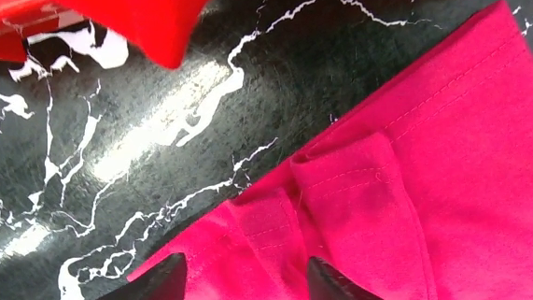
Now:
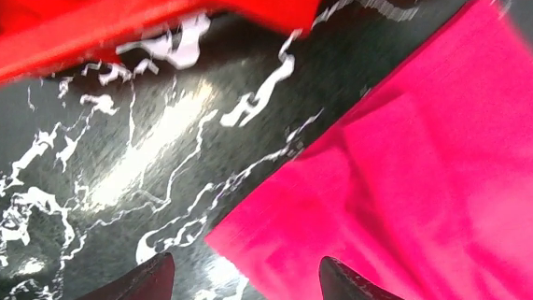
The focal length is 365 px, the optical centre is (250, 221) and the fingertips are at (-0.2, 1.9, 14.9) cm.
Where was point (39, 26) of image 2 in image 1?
out of view
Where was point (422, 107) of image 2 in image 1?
[398, 150]
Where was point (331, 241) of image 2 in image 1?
out of view
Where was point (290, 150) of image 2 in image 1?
[235, 183]
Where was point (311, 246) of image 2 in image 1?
out of view
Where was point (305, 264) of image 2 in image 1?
out of view
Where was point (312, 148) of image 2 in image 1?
[261, 183]
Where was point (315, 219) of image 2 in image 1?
[255, 273]
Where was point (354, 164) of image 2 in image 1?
[307, 211]
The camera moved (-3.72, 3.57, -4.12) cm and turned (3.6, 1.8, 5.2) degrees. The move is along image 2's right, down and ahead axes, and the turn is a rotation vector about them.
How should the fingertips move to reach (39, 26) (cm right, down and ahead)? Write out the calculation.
Match in image 1: out of view, so can't triangulate
Depth by eye: about 13.5 cm
Right of the camera = (x - centre x) * depth / focal length = (39 - 250) * 13.5 / 365 = -7.8 cm
Down from the camera = (y - centre y) * depth / focal length = (26 - 221) * 13.5 / 365 = -7.2 cm
Offset = (right, down, depth) - fingertips = (-7.8, -7.2, 13.5) - (-0.2, 1.9, 14.9) = (-7.6, -9.1, -1.4) cm
Is that point where the fingertips would close? no
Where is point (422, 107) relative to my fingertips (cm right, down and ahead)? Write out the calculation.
Match in image 1: (398, 150)
Lens distortion: small
With the camera's turn undone = (398, 150) rotated by (-3.6, -1.8, -5.2) degrees = (377, 162)
Shift in y = 162 - 107 = 55 px
Pixels from centre = 162 - 221 = -59 px
Depth = (focal length * move down - pixels from centre * move ahead) / shift = (365 * 3.57 - (-59) * (-4.12)) / 55 = (1303.05 - 243.08) / 55 = 1059.97 / 55 = 19.3 cm
Right of the camera = (x - centre x) * depth / focal length = (422 - 250) * 19.3 / 365 = 9.1 cm
Down from the camera = (y - centre y) * depth / focal length = (107 - 221) * 19.3 / 365 = -6.0 cm
Offset = (right, down, depth) - fingertips = (9.1, -6.0, 19.3) - (-0.2, 1.9, 14.9) = (9.3, -7.9, 4.4) cm
Is that point where the fingertips would close? no
